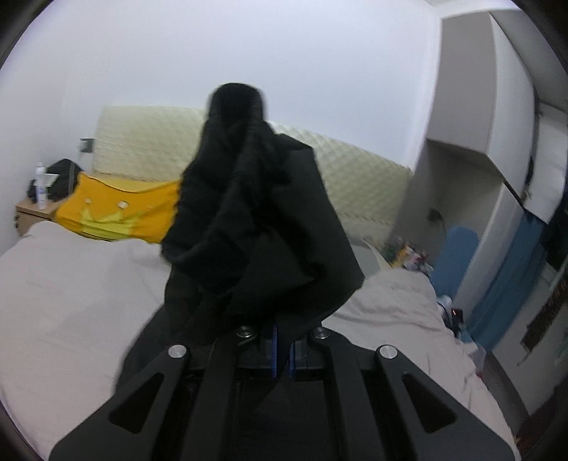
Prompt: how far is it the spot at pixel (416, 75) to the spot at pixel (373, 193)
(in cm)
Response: 81.6 centimetres.

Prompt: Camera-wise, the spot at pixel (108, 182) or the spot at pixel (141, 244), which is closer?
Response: The spot at pixel (141, 244).

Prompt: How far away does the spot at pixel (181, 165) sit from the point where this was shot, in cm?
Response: 84.7 centimetres.

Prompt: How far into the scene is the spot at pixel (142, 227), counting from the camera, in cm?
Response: 65.6 centimetres.

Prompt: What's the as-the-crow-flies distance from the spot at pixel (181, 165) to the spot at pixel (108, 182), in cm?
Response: 37.1 centimetres.

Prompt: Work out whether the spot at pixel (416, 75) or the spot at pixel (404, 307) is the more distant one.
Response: The spot at pixel (416, 75).

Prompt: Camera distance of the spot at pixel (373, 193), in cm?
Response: 102.9 centimetres.

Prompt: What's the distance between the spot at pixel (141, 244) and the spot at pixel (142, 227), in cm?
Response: 18.9 centimetres.

